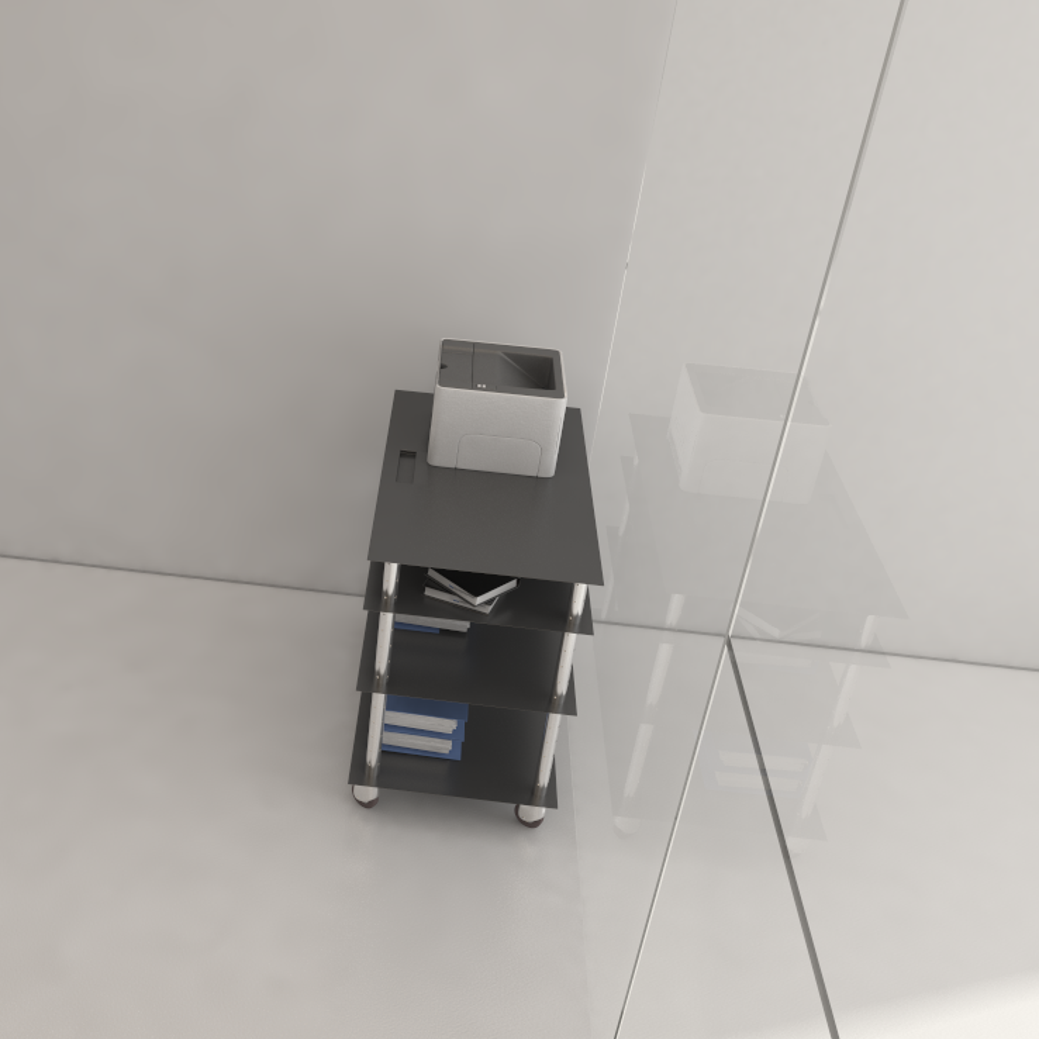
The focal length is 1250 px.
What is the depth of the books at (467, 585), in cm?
314.6
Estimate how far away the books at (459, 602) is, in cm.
316.6
